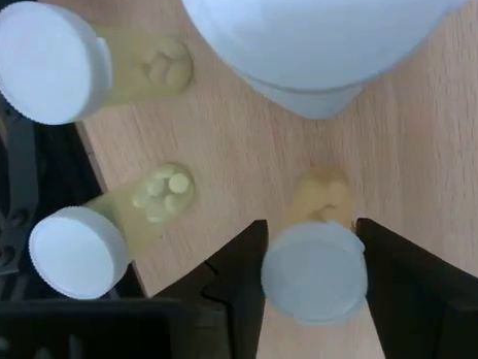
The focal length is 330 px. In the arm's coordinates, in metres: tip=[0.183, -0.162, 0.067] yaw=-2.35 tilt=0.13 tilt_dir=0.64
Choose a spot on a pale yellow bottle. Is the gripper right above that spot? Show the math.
Pale yellow bottle: pixel (314, 245)
Spot straight below the gripper: (311, 234)
Offset right in the picture ≈ 0.001 m
Offset up in the picture ≈ 0.013 m, after correcting for the viewing angle (in raw pixels, the point is below the landing spot)
Picture right, in the arm's axes = (cos(yaw), sin(yaw)) = (cos(-2.35), sin(-2.35)) = (-0.703, -0.711)
Picture up, in the arm's axes = (-sin(yaw), cos(yaw)) = (0.711, -0.703)
Move = offset right * picture right + offset up * picture up = 0.001 * (-0.703, -0.711) + 0.013 * (0.711, -0.703) = (0.009, -0.010) m
Target = tip + move = (0.183, -0.162) + (0.009, -0.010) = (0.192, -0.172) m
Length of the move = sqrt(0.009^2 + (-0.010)^2) = 0.013 m
Lined up (within 0.02 m)? 0.013 < 0.02, so yes
